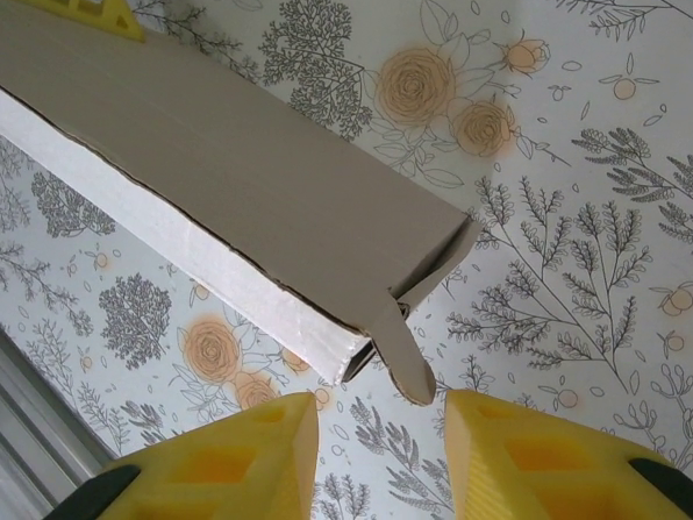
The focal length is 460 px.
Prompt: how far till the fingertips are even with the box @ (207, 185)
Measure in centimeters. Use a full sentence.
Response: Moving straight along its axis, the tool tip reaches the level of the box @ (207, 185) after 5.6 cm.

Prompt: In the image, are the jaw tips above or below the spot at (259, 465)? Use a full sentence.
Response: In the image, the jaw tips are above the spot at (259, 465).

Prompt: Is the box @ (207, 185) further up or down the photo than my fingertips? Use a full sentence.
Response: The box @ (207, 185) is further up in the photo.

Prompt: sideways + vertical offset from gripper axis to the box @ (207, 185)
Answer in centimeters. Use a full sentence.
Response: The in-plane displacement from the gripper axis to the box @ (207, 185) amounts to 4.9 cm to the left and 3.1 cm up.

